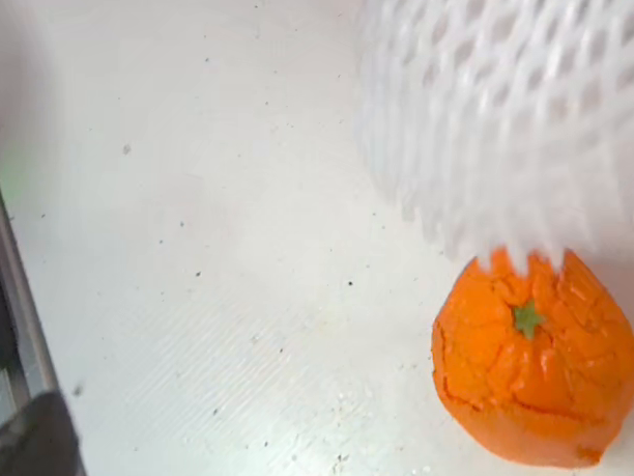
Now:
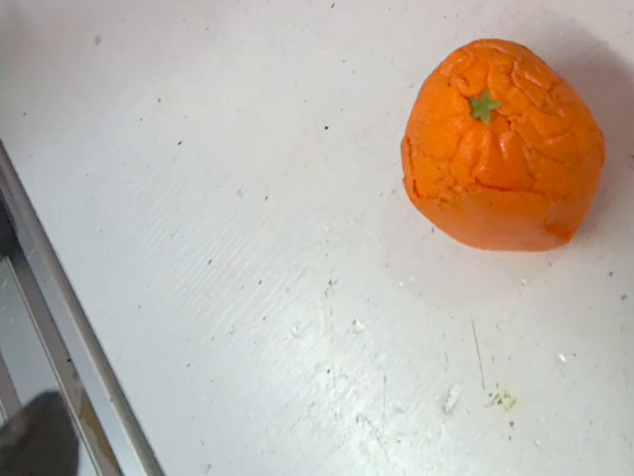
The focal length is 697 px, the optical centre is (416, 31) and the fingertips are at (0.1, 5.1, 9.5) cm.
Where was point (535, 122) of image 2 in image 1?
[578, 341]
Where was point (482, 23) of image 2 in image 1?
[527, 210]
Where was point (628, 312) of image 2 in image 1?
out of view
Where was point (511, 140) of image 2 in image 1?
[553, 358]
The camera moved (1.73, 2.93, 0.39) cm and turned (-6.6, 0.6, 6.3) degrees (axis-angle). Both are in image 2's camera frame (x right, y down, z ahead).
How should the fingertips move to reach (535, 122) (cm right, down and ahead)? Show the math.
Same point in image 1: (578, 341)
Lens distortion: small, but non-square pixels can throw off triangulation
Estimated depth: about 20.9 cm
Right of the camera = (x - centre x) * depth / focal length = (535 - 416) * 20.9 / 697 = 3.6 cm
Down from the camera = (y - centre y) * depth / focal length = (122 - 31) * 20.9 / 697 = 2.7 cm
Offset = (right, down, depth) - fingertips = (3.6, 2.7, 20.9) - (0.1, 5.1, 9.5) = (3.5, -2.4, 11.4) cm
If I closed now, would that point be between the fingertips? no
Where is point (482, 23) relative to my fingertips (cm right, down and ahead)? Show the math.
Same point in image 1: (527, 210)
Lens distortion: small, but non-square pixels can throw off triangulation
Estimated depth: about 29.3 cm
Right of the camera = (x - centre x) * depth / focal length = (482 - 416) * 29.3 / 697 = 2.8 cm
Down from the camera = (y - centre y) * depth / focal length = (23 - 31) * 29.3 / 697 = -0.3 cm
Offset = (right, down, depth) - fingertips = (2.8, -0.3, 29.3) - (0.1, 5.1, 9.5) = (2.7, -5.4, 19.8) cm
If I closed now, would that point be between the fingertips? no
